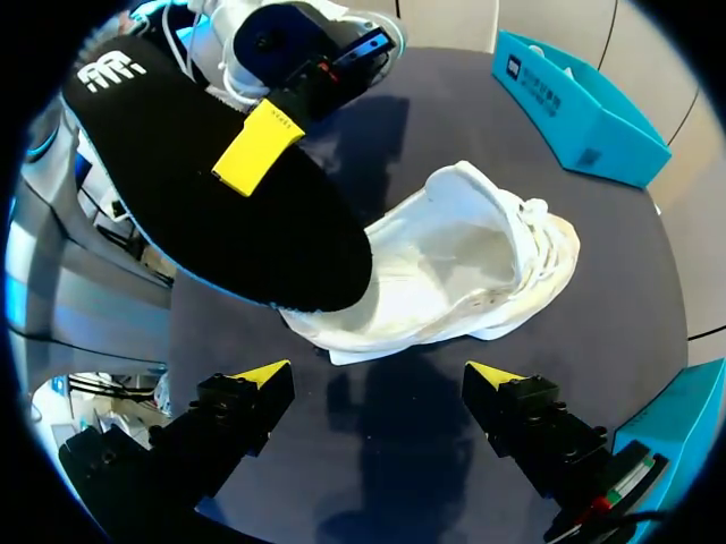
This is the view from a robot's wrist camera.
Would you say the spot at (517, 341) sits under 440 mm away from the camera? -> Yes.
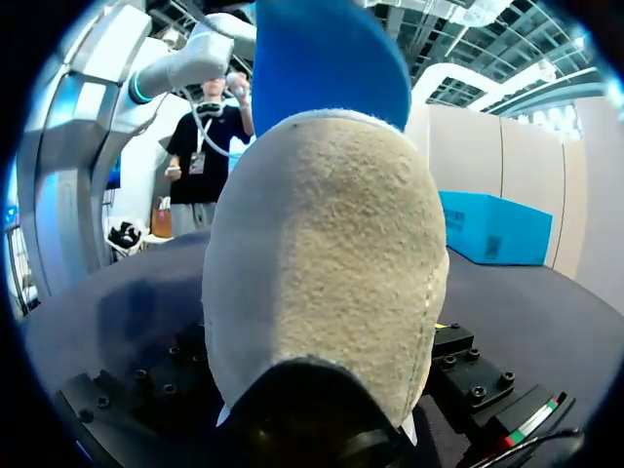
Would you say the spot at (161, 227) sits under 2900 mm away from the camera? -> Yes.
